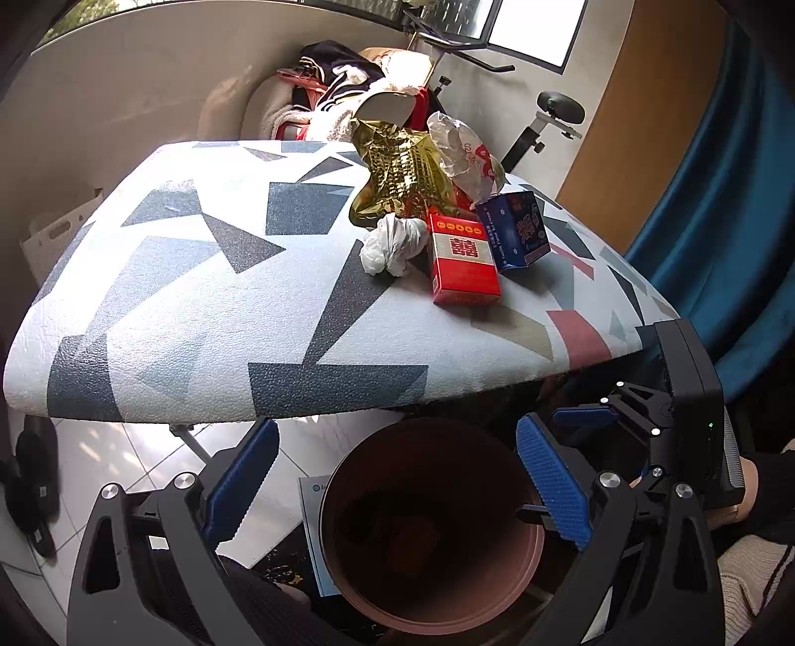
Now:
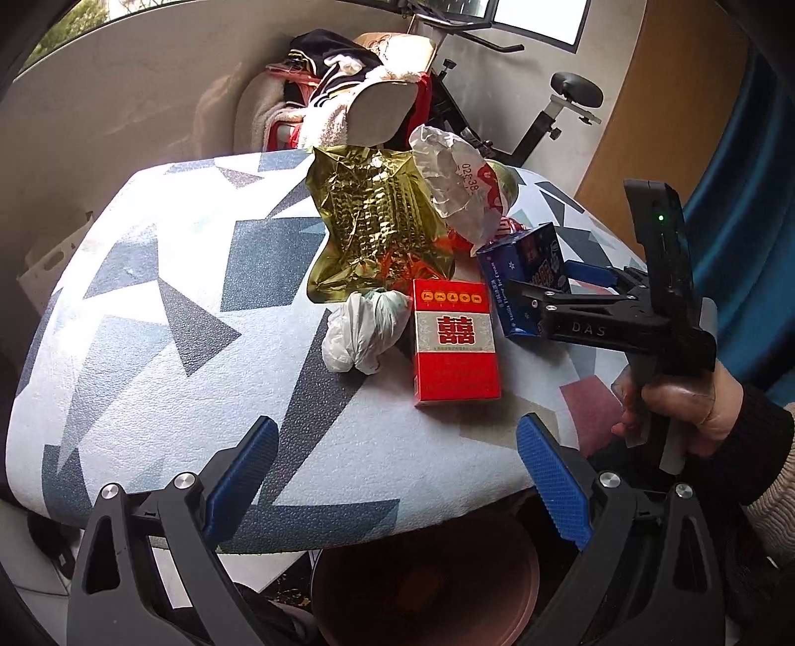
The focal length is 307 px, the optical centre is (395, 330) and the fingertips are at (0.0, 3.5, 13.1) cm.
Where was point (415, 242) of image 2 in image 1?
[429, 193]
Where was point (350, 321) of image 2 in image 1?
[387, 230]
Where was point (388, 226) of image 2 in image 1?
[410, 178]
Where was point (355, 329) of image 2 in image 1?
[390, 235]
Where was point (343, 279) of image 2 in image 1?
[375, 212]
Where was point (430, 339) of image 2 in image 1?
[445, 251]
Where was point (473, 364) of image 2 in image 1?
[478, 271]
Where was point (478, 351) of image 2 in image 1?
[482, 263]
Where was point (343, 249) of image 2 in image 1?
[377, 190]
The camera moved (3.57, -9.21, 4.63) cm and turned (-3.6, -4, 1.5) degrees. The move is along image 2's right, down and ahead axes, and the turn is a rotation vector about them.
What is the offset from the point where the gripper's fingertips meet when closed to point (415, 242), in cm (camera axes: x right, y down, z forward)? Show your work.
Match in image 1: (429, 193)
Lens distortion: too large to triangulate
Depth ≈ 23.6 cm
Right of the camera ≈ 1.6 cm
Down from the camera ≈ -7.0 cm
Offset = (right, down, depth) − fingertips = (1.6, -7.0, 23.6) − (0.0, 3.5, 13.1) = (1.6, -10.5, 10.5) cm
Between the fingers? no
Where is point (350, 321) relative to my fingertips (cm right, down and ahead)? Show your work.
Match in image 1: (387, 230)
Lens distortion: small
Corrected for the turn = (387, 230) rotated by (3.6, 4, -1.5) degrees = (406, 208)
Disparity in y = 208 − 321 = -113 px
Pixels from centre = 208 − 330 = -122 px
Depth = (focal length × move down − pixels from centre × move ahead) / disparity = (307 × (-9.21) − (-122) × 4.63) / (-113) = (-2827.47 − (-564.86)) / (-113) = -2262.61 / (-113) = 20.0 cm
Right of the camera = (x − centre x) × depth / focal length = (350 − 395) × 20.0 / 307 = -2.9 cm
Down from the camera = (y − centre y) × depth / focal length = (321 − 330) × 20.0 / 307 = -0.6 cm
Offset = (right, down, depth) − fingertips = (-2.9, -0.6, 20.0) − (0.0, 3.5, 13.1) = (-2.9, -4.1, 6.9) cm
Between the fingers? no
